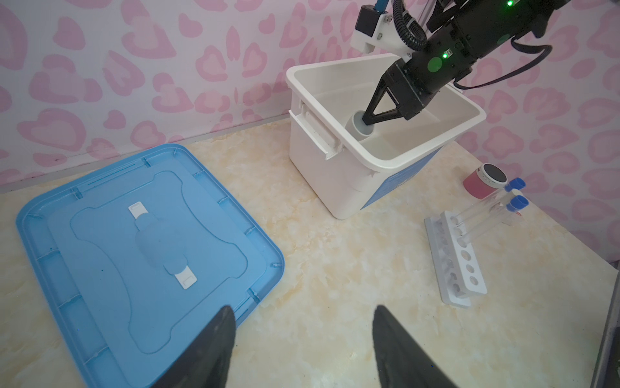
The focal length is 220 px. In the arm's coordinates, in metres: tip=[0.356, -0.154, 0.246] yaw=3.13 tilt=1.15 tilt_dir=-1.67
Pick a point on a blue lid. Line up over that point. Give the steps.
Blue lid: at (147, 249)
Going straight down, the gripper lands at: (265, 359)
Gap right in the picture ≈ -0.184 m
Gap up in the picture ≈ 0.123 m
Picture right, in the arm's axes = (cos(yaw), sin(yaw)) = (cos(3.13), sin(3.13)) = (-1.000, 0.012)
Picture up, in the arm's axes = (-sin(yaw), cos(yaw)) = (-0.012, -1.000)
Move = gap right · picture right + gap up · picture up = -0.184 · (-1.000, 0.012) + 0.123 · (-0.012, -1.000) = (0.183, -0.125) m
Target = tip + move = (0.356, -0.154) + (0.183, -0.125) = (0.539, -0.279) m
Length of the move = √(0.183² + (-0.125)²) = 0.222 m
Already lined up (within 0.02 m)? 0.222 ≥ 0.02, so no
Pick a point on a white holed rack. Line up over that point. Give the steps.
White holed rack: at (459, 275)
Going straight down, the gripper lands at: (265, 359)
Gap right in the picture ≈ 0.298 m
Gap up in the picture ≈ 0.100 m
Picture right, in the arm's axes = (cos(yaw), sin(yaw)) = (cos(3.13), sin(3.13)) = (-1.000, 0.012)
Picture up, in the arm's axes = (-sin(yaw), cos(yaw)) = (-0.012, -1.000)
Move = gap right · picture right + gap up · picture up = 0.298 · (-1.000, 0.012) + 0.100 · (-0.012, -1.000) = (-0.299, -0.096) m
Target = tip + move = (0.356, -0.154) + (-0.299, -0.096) = (0.057, -0.250) m
Length of the move = √((-0.299)² + (-0.096)²) = 0.314 m
Already lined up (within 0.02 m)? 0.314 ≥ 0.02, so no
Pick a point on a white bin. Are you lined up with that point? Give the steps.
White bin: at (352, 171)
Going straight down, the gripper lands at: (265, 359)
Gap right in the picture ≈ 0.097 m
Gap up in the picture ≈ 0.198 m
Picture right, in the arm's axes = (cos(yaw), sin(yaw)) = (cos(3.13), sin(3.13)) = (-1.000, 0.012)
Picture up, in the arm's axes = (-sin(yaw), cos(yaw)) = (-0.012, -1.000)
Move = gap right · picture right + gap up · picture up = 0.097 · (-1.000, 0.012) + 0.198 · (-0.012, -1.000) = (-0.099, -0.197) m
Target = tip + move = (0.356, -0.154) + (-0.099, -0.197) = (0.257, -0.351) m
Length of the move = √((-0.099)² + (-0.197)²) = 0.220 m
Lined up (within 0.02 m)? 0.220 ≥ 0.02, so no
